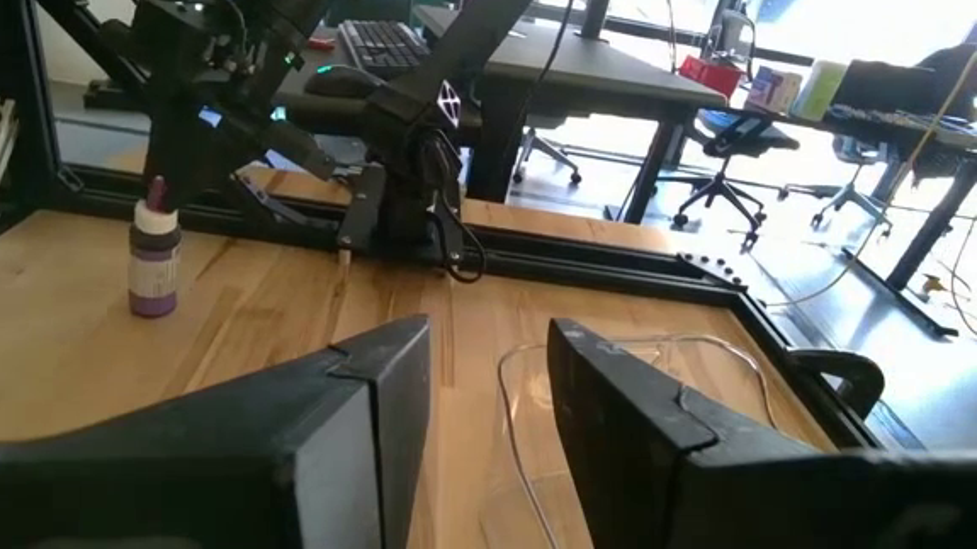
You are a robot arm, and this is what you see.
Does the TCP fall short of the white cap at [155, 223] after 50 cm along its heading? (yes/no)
No.

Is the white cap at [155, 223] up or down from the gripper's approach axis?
Down.

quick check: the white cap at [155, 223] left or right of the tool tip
Left.

